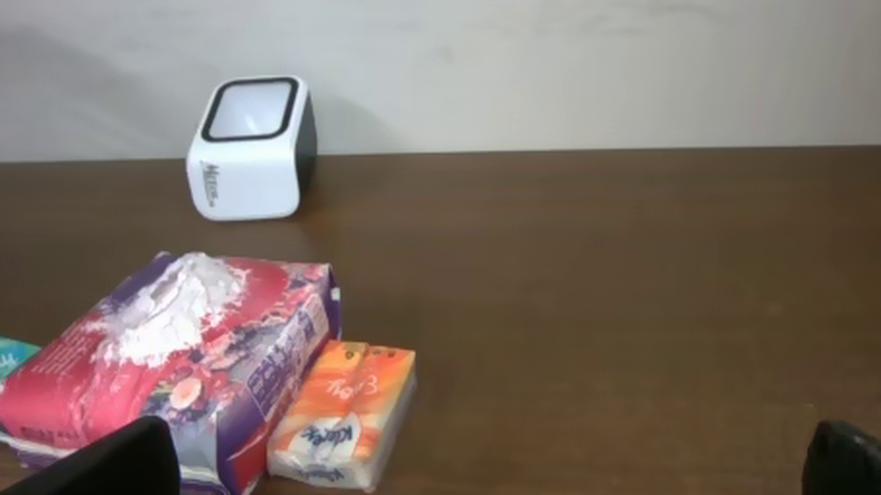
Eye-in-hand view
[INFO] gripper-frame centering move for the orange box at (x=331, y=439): left: 7.1 centimeters, then down: 13.8 centimeters
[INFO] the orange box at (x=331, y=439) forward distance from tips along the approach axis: 14.7 centimeters
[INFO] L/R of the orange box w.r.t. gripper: left
